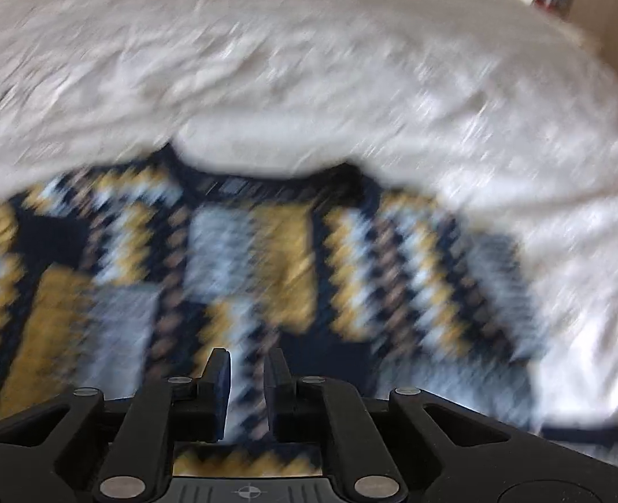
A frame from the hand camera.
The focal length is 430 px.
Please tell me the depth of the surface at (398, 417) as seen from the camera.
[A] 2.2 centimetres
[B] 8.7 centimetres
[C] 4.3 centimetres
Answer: B
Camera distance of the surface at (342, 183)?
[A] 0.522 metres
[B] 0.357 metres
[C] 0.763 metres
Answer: B
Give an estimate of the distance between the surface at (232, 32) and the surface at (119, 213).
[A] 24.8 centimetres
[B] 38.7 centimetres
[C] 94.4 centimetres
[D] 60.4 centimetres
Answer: B
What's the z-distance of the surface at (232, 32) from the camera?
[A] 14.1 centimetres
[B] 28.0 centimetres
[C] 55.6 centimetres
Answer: C
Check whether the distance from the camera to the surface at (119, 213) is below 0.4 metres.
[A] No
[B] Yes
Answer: B
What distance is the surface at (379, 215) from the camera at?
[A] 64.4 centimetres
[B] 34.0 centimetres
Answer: B
